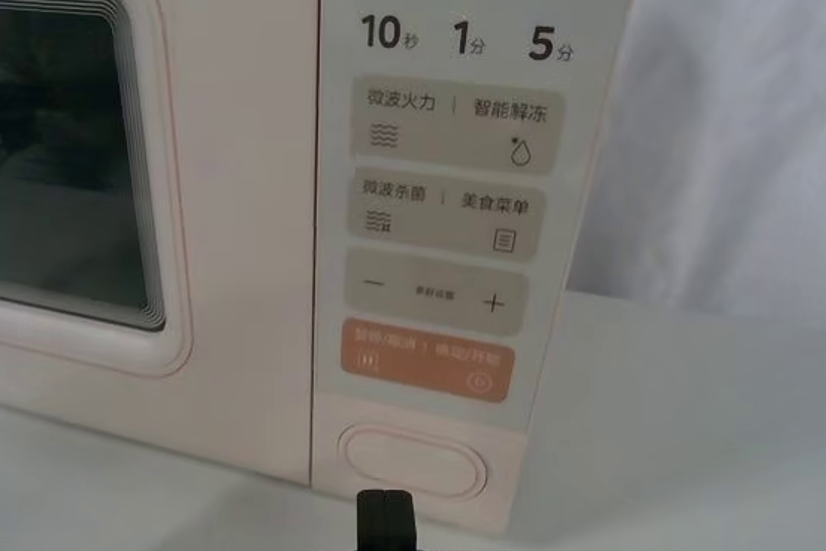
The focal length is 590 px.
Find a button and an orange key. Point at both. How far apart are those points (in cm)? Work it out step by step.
Button: pixel (414, 457), depth ≈ 22.4 cm
Orange key: pixel (420, 368), depth ≈ 20.5 cm
Difference across the image ≈ 3.6 cm
Depth difference = 22.4 − 20.5 = 1.9 cm
Straight-line distance = √(difference across the image² + depth difference²) = √(3.6² + 1.9²) = 4.1 cm
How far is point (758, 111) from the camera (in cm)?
43.4
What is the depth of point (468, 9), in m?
0.15
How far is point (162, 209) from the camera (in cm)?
21.0
